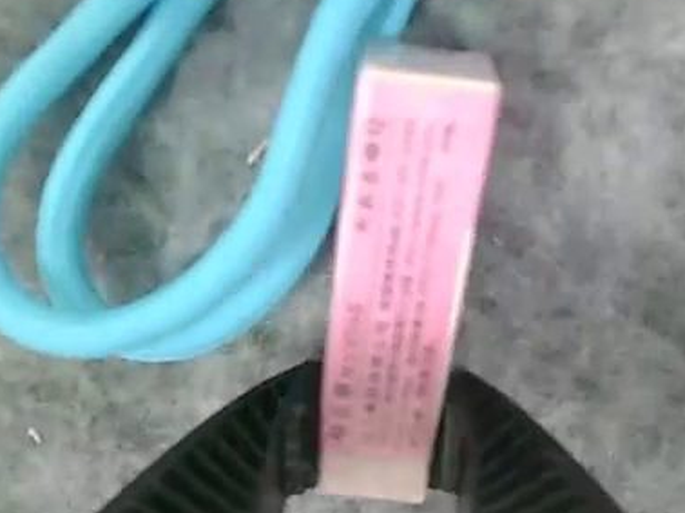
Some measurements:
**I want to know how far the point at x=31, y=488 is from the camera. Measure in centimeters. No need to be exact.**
14 centimeters

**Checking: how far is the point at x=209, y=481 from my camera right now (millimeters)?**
103 millimeters

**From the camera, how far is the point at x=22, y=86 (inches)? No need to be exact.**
5 inches

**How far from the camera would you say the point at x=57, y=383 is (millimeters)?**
133 millimeters

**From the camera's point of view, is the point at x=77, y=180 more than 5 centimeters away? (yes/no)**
yes

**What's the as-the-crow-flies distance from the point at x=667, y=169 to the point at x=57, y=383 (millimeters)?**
99 millimeters

